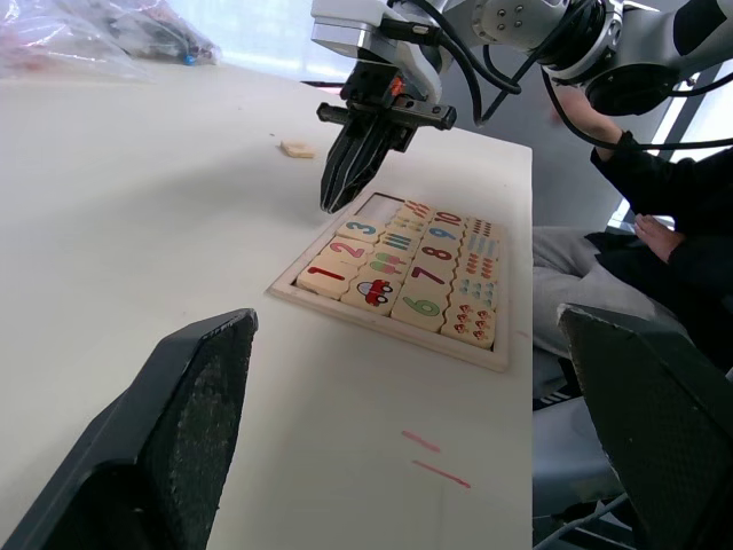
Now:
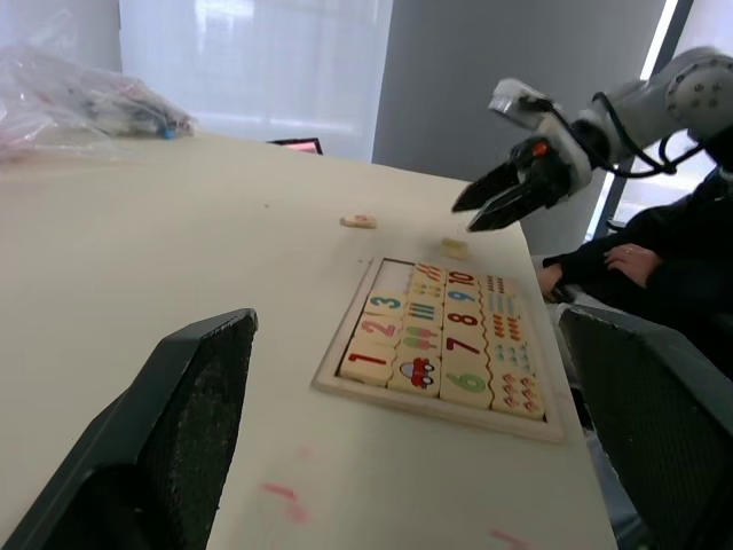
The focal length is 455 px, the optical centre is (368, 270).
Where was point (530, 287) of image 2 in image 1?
[519, 235]
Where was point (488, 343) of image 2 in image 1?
[456, 276]
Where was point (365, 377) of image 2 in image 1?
[320, 289]
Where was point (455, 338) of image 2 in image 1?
[423, 268]
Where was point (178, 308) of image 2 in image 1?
[155, 211]
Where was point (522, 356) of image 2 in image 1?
[487, 292]
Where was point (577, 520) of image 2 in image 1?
[495, 438]
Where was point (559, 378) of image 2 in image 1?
[522, 319]
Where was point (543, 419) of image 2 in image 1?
[490, 348]
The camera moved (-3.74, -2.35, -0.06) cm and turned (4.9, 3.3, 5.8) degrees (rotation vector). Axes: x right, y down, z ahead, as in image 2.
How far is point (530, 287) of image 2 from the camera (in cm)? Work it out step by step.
Match in image 1: (519, 235)
Lens distortion: small
Without the rotation = (519, 235) rotated by (-4.9, -3.3, -5.8) degrees = (488, 261)
Disparity in x = 488 − 530 = -42 px
Pixels from centre = 488 − 368 = 120 px
Depth = (focal length × move right − pixels from centre × move ahead) ÷ disparity = (455 × (-3.74) − 120 × (-0.06)) ÷ (-42) = (-1701.7 − (-7.2)) ÷ (-42) = -1694.5 ÷ (-42) = 40.3 cm
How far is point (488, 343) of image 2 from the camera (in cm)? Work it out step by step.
Match in image 1: (456, 276)
Lens distortion: small
Without the rotation = (456, 276) rotated by (-4.9, -3.3, -5.8) degrees = (432, 307)
Disparity in x = 432 − 488 = -56 px
Pixels from centre = 432 − 368 = 64 px
Depth = (focal length × move right − pixels from centre × move ahead) ÷ disparity = (455 × (-3.74) − 64 × (-0.06)) ÷ (-56) = (-1701.7 − (-3.84)) ÷ (-56) = -1697.86 ÷ (-56) = 30.3 cm
